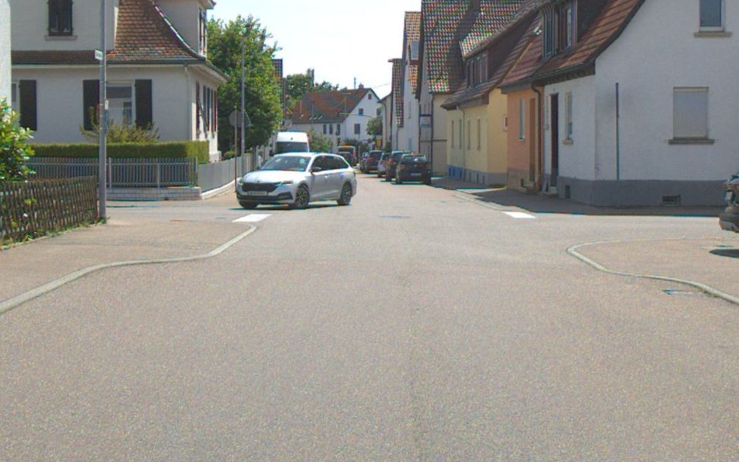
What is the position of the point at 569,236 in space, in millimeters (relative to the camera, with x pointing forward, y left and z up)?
(23467, -3819, -93)

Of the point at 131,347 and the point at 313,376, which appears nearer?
the point at 313,376

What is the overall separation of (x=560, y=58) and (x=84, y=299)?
27435mm

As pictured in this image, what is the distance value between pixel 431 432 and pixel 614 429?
42.0 inches

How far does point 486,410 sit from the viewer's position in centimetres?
746

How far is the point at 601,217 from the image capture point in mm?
28418

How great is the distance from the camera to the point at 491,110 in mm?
53750

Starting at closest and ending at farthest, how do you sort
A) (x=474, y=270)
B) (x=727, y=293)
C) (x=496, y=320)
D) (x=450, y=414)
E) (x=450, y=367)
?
(x=450, y=414) → (x=450, y=367) → (x=496, y=320) → (x=727, y=293) → (x=474, y=270)

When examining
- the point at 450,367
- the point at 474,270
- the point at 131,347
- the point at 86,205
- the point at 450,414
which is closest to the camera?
the point at 450,414

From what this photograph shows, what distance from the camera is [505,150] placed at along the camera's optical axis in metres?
53.9

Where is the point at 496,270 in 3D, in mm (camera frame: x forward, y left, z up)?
(16716, -1725, -505)

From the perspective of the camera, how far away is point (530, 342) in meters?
10.3

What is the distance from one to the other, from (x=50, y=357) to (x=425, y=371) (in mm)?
2800

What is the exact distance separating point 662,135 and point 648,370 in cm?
2566

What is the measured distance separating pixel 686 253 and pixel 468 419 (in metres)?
13.3

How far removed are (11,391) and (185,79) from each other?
115 feet

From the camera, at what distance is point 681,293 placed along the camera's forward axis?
1441 cm

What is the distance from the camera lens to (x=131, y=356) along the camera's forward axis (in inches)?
365

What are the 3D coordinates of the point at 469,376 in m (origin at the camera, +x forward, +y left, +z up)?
(8.53, -0.69, -0.96)

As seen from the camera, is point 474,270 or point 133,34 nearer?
point 474,270

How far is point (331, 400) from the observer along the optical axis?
25.0 ft

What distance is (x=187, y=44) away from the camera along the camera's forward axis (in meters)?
45.8

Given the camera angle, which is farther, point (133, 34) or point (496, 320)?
point (133, 34)
